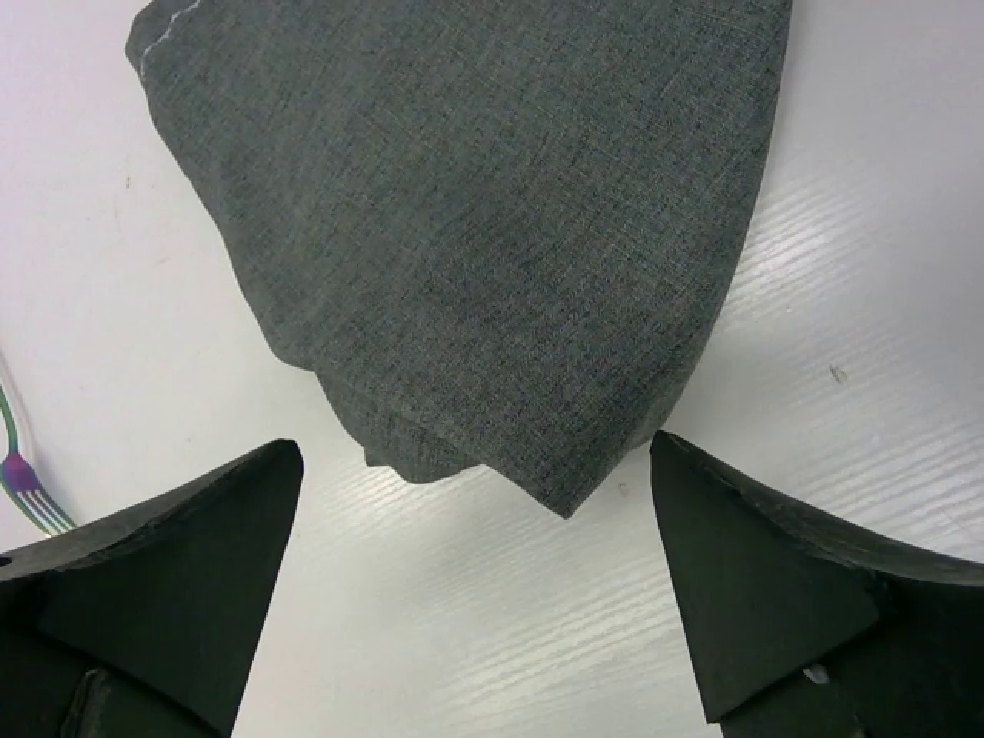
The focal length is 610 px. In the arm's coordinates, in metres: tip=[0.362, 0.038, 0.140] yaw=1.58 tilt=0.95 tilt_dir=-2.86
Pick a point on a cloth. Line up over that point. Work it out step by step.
Cloth: pixel (480, 206)
Spot straight below the gripper: (563, 428)
Error right in the image ≈ -0.036 m
Error up in the image ≈ 0.090 m
Image right, in the arm's axes = (cos(yaw), sin(yaw)) = (cos(1.58), sin(1.58)) = (-0.009, 1.000)
Image up, in the arm's axes = (-sin(yaw), cos(yaw)) = (-1.000, -0.009)
Move = error right * image right + error up * image up = -0.036 * (-0.009, 1.000) + 0.090 * (-1.000, -0.009) = (-0.090, -0.037) m
Target = tip + move = (0.362, 0.038) + (-0.090, -0.037) = (0.272, 0.001) m
Distance to move = sqrt((-0.090)^2 + (-0.037)^2) = 0.097 m
Lined up to begin with (within 0.02 m)? 0.097 >= 0.02, so no
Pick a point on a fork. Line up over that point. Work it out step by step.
Fork: pixel (22, 485)
Spot straight below the gripper: (563, 428)
Error right in the image ≈ -0.348 m
Error up in the image ≈ -0.041 m
Image right, in the arm's axes = (cos(yaw), sin(yaw)) = (cos(1.58), sin(1.58)) = (-0.009, 1.000)
Image up, in the arm's axes = (-sin(yaw), cos(yaw)) = (-1.000, -0.009)
Move = error right * image right + error up * image up = -0.348 * (-0.009, 1.000) + (-0.041) * (-1.000, -0.009) = (0.044, -0.348) m
Target = tip + move = (0.362, 0.038) + (0.044, -0.348) = (0.406, -0.310) m
Distance to move = sqrt(0.044^2 + (-0.348)^2) = 0.351 m
Lined up to begin with (within 0.02 m)? 0.351 >= 0.02, so no
